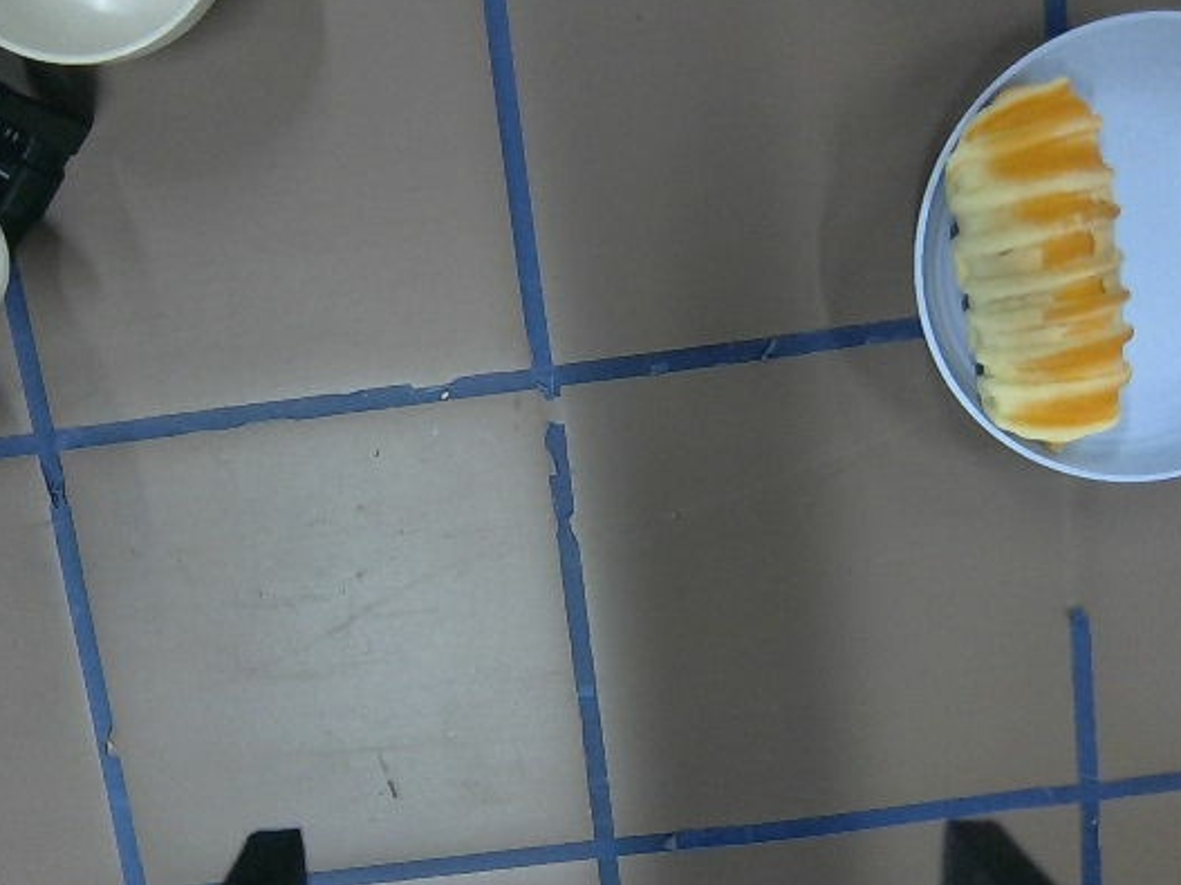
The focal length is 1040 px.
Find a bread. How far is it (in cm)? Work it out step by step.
Position in the image: (1029, 175)
Endpoints: (1017, 86), (1062, 442)
Size in pixels = sqrt((1062 - 1017)^2 + (442 - 86)^2) = 359 px
Real size ≈ 14.9 cm
Distance = focal length * real size / size in pixels = 1040 * 14.9 / 359 = 43.2 cm
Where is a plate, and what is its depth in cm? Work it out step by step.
Position in the image: (1164, 70)
Endpoints: (1080, 28), (1080, 476)
Size in pixels = 476 - 28 = 448 px
Real size ≈ 19.0 cm
Distance = focal length * real size / size in pixels = 1040 * 19.0 / 448 = 44.1 cm
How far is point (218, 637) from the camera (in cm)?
51.2
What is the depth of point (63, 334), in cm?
48.9
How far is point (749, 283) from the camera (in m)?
0.479
